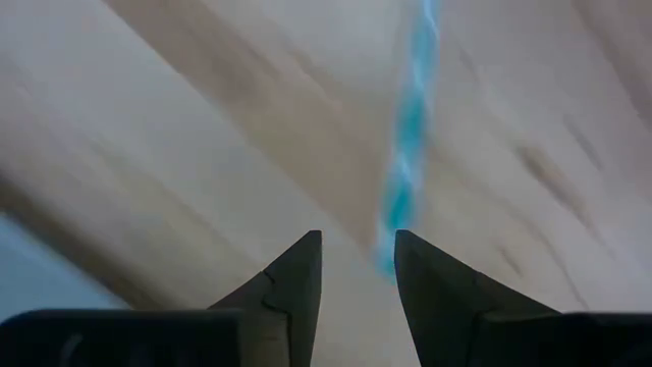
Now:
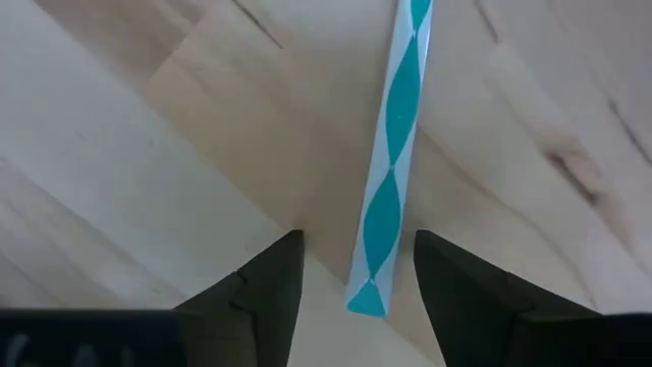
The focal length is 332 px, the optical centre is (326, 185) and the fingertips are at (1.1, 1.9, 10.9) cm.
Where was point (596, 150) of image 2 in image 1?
[559, 158]
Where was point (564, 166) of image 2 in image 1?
[538, 170]
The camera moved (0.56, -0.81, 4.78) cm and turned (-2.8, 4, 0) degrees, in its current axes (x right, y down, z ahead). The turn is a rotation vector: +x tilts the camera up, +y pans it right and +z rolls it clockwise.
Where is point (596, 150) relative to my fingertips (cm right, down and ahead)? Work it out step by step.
Same point in image 1: (559, 158)
Lens distortion: small
Without the rotation = (559, 158) rotated by (2.8, -4, 0) degrees = (527, 143)
Parallax in x = 527 - 596 = -69 px
Pixels from centre = 527 - 326 = 201 px
Depth = (focal length * move right - pixels from centre * move ahead) / parallax = (332 * 0.56 - 201 * 4.78) / (-69) = (185.92 - 960.78) / (-69) = -774.86 / (-69) = 11.2 cm
Right of the camera = (x - centre x) * depth / focal length = (596 - 326) * 11.2 / 332 = 9.1 cm
Down from the camera = (y - centre y) * depth / focal length = (150 - 185) * 11.2 / 332 = -1.2 cm
Offset = (right, down, depth) - fingertips = (9.1, -1.2, 11.2) - (1.1, 1.9, 10.9) = (8.0, -3.1, 0.3) cm
Is that point where the fingertips would close? no
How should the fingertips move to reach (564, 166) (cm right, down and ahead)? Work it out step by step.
Same point in image 1: (538, 170)
Lens distortion: small
Without the rotation = (538, 170) rotated by (2.8, -4, 0) degrees = (507, 155)
Parallax in x = 507 - 564 = -57 px
Pixels from centre = 507 - 326 = 181 px
Depth = (focal length * move right - pixels from centre * move ahead) / parallax = (332 * 0.56 - 181 * 4.78) / (-57) = (185.92 - 865.18) / (-57) = -679.26 / (-57) = 11.9 cm
Right of the camera: about 8.7 cm
Down from the camera: about -0.7 cm
Offset = (right, down, depth) - fingertips = (8.7, -0.7, 11.9) - (1.1, 1.9, 10.9) = (7.6, -2.6, 1.0) cm
Is that point where the fingertips would close? no
